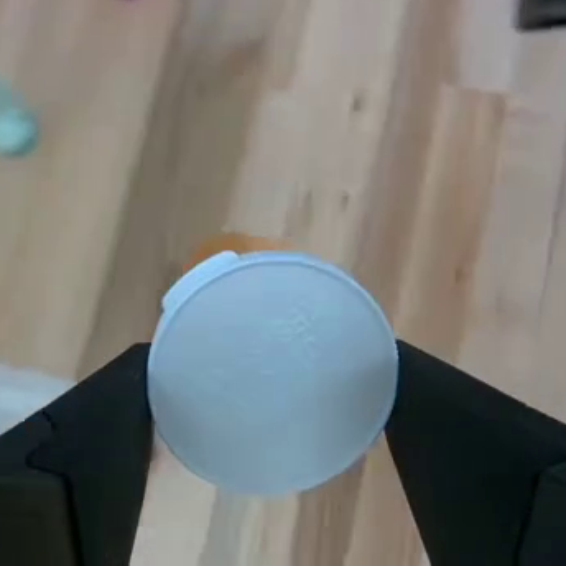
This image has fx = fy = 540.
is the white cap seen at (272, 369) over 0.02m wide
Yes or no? yes
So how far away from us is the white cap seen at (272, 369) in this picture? about 91mm
